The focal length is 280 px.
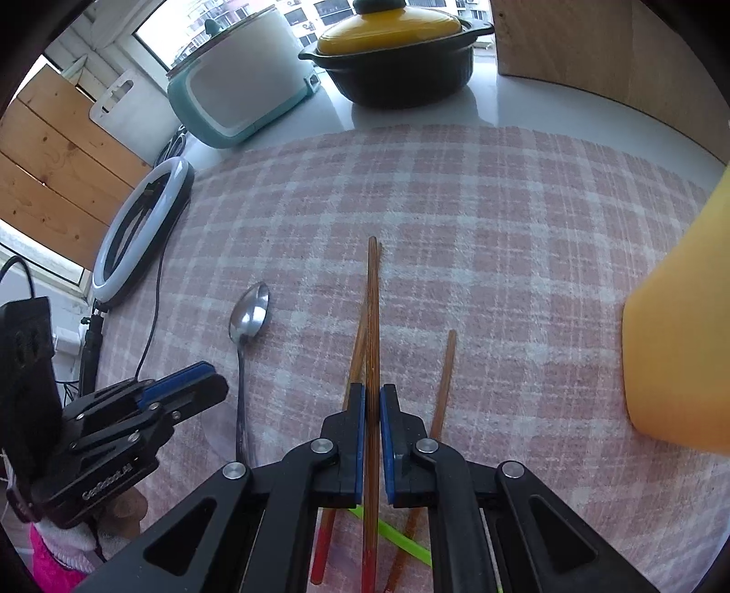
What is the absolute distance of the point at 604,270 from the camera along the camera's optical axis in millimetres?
127

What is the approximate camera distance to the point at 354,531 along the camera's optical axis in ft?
0.424

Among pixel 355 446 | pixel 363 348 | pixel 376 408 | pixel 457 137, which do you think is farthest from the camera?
pixel 457 137

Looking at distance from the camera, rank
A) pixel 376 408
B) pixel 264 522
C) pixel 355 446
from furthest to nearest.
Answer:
pixel 376 408 → pixel 355 446 → pixel 264 522

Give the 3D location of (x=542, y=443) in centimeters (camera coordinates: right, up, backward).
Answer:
(9.2, -6.6, -11.6)

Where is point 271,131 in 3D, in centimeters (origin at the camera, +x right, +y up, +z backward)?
(-11.6, 22.7, -27.4)

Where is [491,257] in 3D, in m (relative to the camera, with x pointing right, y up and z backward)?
(0.074, 0.035, -0.153)

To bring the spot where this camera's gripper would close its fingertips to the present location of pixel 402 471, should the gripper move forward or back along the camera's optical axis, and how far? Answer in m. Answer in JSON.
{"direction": "back", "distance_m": 0.058}

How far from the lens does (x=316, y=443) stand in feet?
0.258

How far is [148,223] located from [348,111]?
0.877ft

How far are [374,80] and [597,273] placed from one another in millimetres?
236

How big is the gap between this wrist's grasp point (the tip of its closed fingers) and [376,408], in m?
0.014

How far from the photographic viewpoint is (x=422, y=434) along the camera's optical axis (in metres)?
0.087

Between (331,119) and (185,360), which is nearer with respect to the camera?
(185,360)

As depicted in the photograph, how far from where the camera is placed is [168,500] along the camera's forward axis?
172mm

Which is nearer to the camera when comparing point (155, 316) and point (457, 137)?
point (457, 137)

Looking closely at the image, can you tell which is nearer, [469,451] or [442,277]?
[469,451]

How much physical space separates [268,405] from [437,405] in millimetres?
106

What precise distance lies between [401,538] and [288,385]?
114 mm

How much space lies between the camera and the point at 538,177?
0.515ft

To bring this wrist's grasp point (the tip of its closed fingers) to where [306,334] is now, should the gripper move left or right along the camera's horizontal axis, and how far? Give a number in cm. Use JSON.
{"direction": "left", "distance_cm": 3.9}

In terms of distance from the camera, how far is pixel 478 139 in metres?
0.181

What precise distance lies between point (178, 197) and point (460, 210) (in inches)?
12.86

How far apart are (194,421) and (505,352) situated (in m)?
0.229

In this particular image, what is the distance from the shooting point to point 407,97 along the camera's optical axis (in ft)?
0.670

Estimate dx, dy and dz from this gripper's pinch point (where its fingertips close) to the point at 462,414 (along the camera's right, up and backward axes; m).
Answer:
(0.049, -0.014, -0.005)

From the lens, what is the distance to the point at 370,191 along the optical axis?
194 mm
